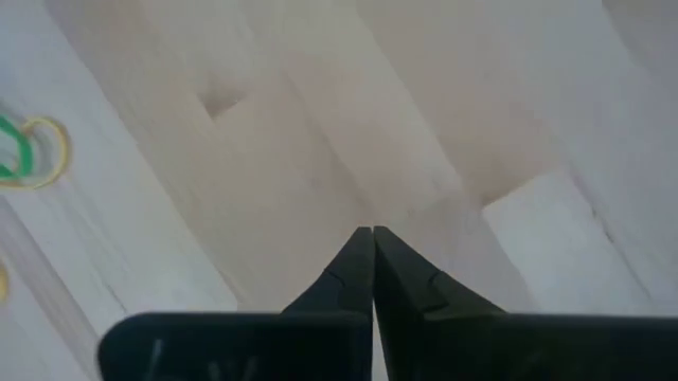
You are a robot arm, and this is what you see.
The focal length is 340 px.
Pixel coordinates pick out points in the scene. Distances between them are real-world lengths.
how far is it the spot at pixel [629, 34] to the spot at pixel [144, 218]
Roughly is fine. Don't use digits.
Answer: twenty-six centimetres
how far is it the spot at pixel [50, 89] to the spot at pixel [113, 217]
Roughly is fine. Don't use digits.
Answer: eight centimetres
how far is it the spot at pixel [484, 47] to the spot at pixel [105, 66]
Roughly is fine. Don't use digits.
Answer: twenty centimetres
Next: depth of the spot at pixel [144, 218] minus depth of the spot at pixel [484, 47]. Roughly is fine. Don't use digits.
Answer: three centimetres
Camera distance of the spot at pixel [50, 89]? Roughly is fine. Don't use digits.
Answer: nineteen centimetres
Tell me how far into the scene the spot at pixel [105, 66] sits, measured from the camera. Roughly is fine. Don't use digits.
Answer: nineteen centimetres
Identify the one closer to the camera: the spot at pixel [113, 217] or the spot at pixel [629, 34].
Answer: the spot at pixel [629, 34]
